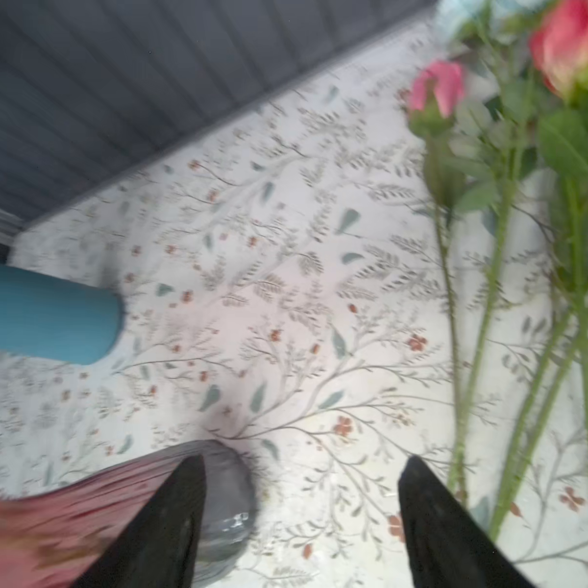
Input: Suppose a half-photo thumbnail must exclude the pink rose at (583, 27). Which half, right or left, should it show?
Output: Left.
Input: Compared with panning left, does panning the camera right carry more or less chance of the pink rose at (583, 27) blocking the middle of the view?
Output: More.
